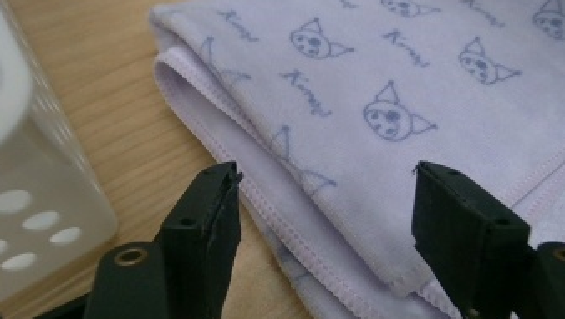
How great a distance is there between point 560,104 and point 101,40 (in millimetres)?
231

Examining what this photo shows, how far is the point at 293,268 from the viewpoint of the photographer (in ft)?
0.411

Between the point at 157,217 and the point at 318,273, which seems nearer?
the point at 318,273

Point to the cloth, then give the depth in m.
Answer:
(403, 69), 0.163 m

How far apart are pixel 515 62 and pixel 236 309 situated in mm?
169

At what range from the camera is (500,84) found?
0.164m

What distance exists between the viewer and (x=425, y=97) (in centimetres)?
15.6

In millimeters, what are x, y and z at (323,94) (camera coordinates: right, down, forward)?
(17, -27, 149)

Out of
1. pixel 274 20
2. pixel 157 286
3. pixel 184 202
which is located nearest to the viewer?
pixel 157 286

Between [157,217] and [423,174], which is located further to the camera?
[157,217]

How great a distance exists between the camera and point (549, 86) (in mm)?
165

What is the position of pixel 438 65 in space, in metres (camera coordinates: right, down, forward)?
(0.072, -0.043, 0.166)

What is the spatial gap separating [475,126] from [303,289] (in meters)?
0.099

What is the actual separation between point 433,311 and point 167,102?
0.135 metres

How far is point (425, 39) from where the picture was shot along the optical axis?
0.176m

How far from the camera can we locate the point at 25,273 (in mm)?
123

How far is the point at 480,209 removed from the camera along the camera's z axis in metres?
0.072

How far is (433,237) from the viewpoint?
0.087 metres
